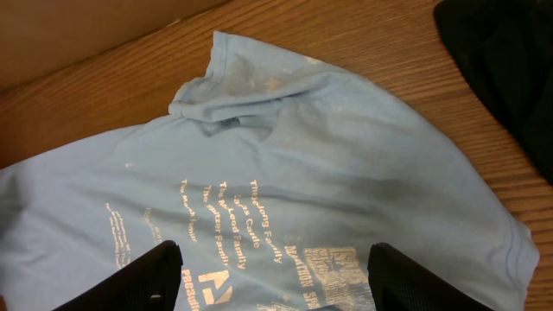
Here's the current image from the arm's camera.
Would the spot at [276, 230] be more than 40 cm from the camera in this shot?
no
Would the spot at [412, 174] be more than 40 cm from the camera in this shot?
no
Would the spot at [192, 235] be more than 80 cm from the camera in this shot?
no
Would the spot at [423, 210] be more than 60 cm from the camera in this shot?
no
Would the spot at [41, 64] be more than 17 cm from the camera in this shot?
yes
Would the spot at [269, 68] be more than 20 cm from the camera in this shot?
yes
